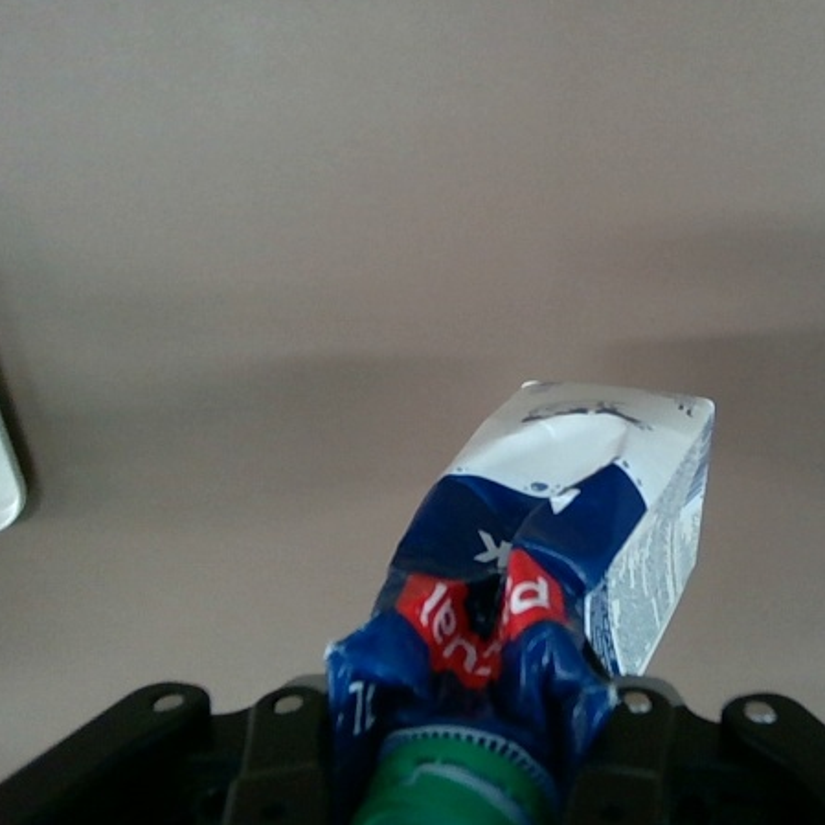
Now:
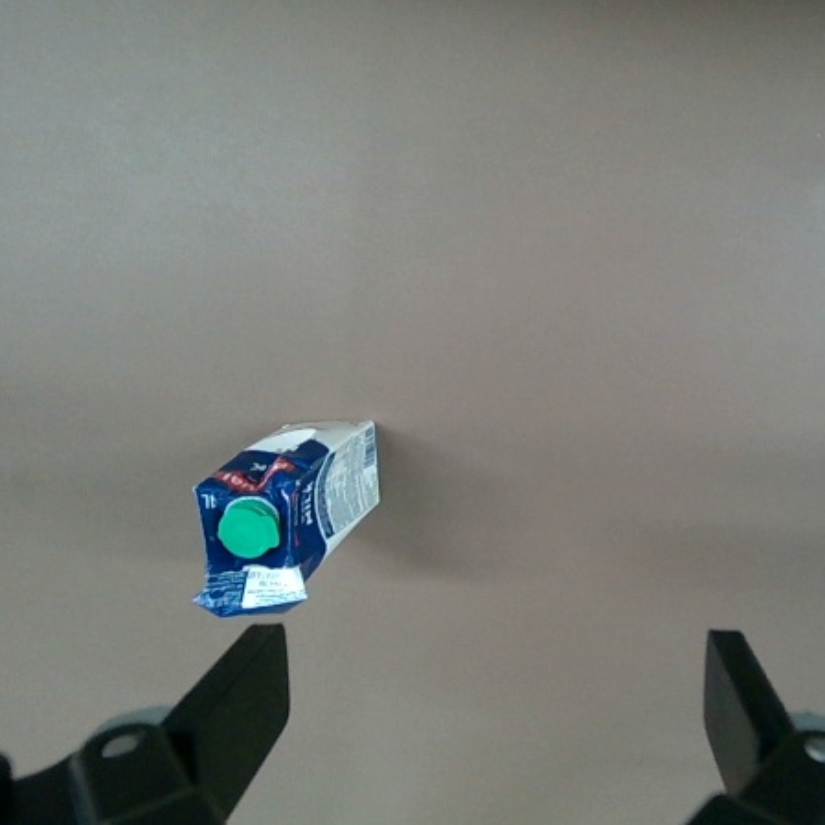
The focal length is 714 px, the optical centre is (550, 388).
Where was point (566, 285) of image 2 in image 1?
out of view
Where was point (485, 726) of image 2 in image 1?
[756, 652]
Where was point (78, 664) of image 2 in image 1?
[278, 640]
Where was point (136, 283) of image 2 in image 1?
[259, 170]
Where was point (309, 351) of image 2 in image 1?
[508, 233]
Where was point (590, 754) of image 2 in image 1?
out of view
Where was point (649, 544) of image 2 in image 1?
out of view
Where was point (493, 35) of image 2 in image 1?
out of view
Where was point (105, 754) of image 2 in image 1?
on the gripper
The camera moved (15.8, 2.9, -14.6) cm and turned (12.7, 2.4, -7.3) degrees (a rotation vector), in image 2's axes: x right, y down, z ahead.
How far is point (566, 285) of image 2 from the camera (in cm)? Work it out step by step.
In image 1: out of view, so can't triangulate
Estimated depth ≈ 57.1 cm
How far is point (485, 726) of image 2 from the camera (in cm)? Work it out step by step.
In image 1: (756, 652)
Lens distortion: small
With the camera's turn undone = (756, 652) rotated by (-12.7, -2.4, 7.3) degrees = (697, 873)
Parallax in x = 697 - 485 = 212 px
Pixels from centre = 697 - 550 = 147 px
Depth = (focal length × move right - pixels from centre × move ahead) / parallax = (714 × 15.8 - 147 × (-14.6)) / 212 = (11281.2 - (-2146.2)) / 212 = 13427.4 / 212 = 63.3 cm
